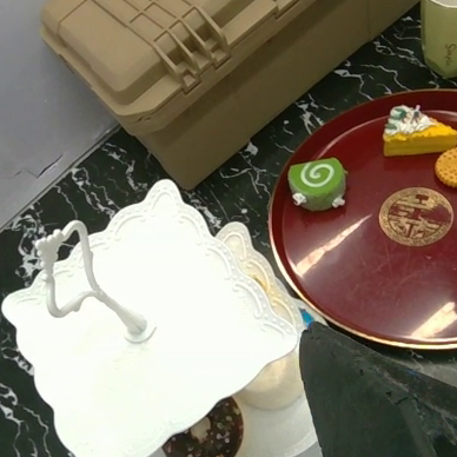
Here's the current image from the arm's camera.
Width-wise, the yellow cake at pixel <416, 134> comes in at 1.8 inches.
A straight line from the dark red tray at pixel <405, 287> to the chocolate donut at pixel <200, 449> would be 11.2 inches long.
